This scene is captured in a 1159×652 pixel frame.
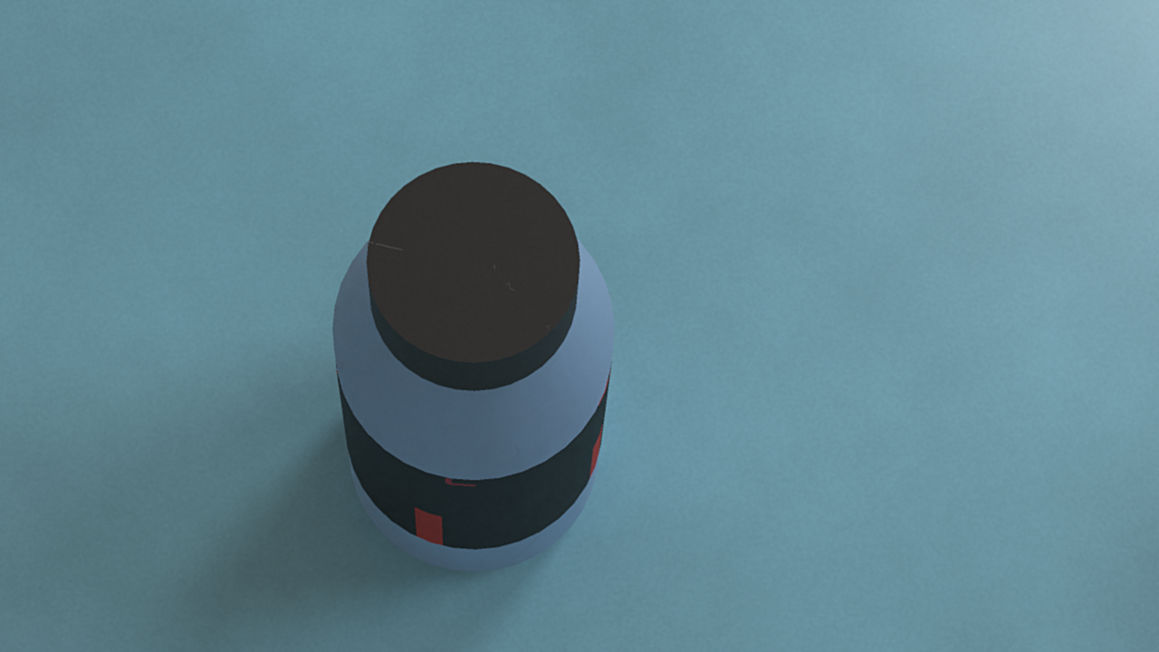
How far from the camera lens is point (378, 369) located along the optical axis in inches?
17.56

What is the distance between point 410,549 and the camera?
510mm

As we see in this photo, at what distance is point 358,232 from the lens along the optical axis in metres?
0.532

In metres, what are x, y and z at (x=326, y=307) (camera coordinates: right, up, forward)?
(-0.043, 0.003, 0.527)

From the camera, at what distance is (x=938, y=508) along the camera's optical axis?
1.703ft

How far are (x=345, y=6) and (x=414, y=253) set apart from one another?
125 millimetres

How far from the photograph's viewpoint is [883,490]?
0.520 metres

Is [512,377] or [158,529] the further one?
[158,529]

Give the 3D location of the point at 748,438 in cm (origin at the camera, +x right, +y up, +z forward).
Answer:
(2.9, -1.9, 52.2)

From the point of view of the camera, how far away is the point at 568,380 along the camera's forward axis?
1.469 ft

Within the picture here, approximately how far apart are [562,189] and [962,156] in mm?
71

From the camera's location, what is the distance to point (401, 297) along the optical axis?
0.429 meters

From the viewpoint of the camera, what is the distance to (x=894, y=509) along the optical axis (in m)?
0.519

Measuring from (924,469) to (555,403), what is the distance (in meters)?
0.097

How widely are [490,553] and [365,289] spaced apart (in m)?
0.072

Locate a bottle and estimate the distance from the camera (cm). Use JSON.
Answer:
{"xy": [474, 368], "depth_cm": 42.9}

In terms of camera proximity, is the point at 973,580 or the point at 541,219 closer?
the point at 541,219
